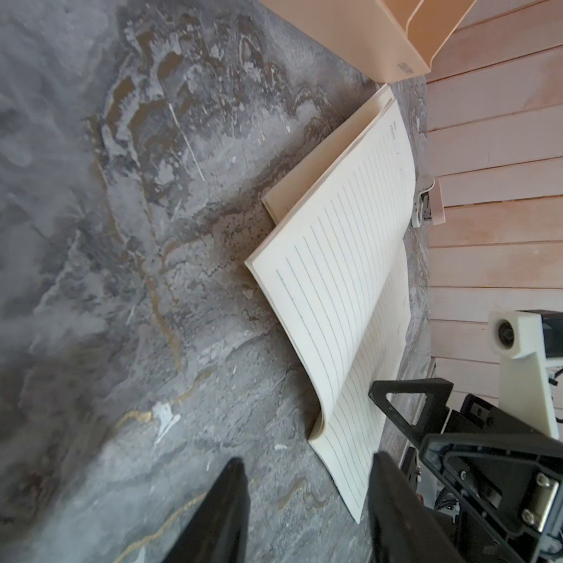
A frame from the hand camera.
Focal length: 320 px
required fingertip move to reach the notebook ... Right by 1.0 centimeters, up by 2.2 centimeters, forward by 9.1 centimeters.
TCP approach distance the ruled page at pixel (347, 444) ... 11.0 centimeters.
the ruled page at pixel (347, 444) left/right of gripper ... Right.
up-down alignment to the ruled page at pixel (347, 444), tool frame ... Down by 13.0 centimeters.
